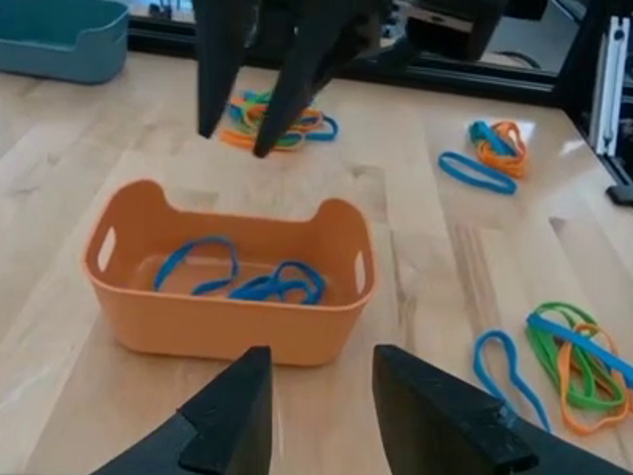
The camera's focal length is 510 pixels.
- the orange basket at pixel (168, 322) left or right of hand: Left
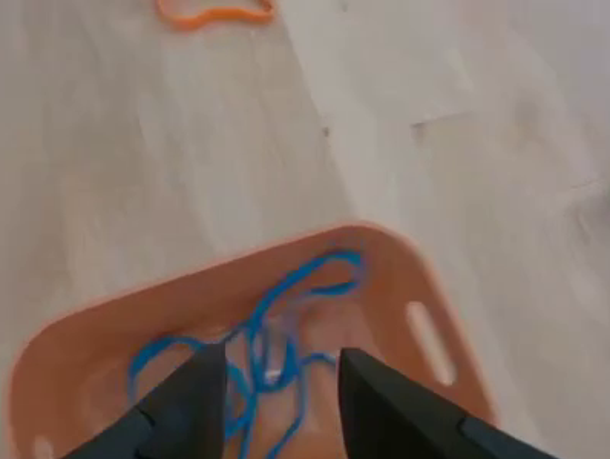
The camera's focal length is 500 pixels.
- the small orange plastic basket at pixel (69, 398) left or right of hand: Left
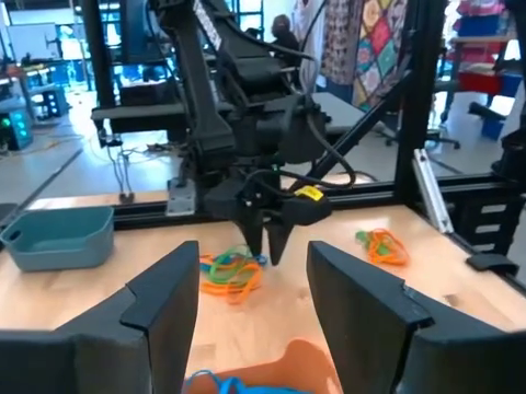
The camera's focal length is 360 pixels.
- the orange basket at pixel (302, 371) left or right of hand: Right
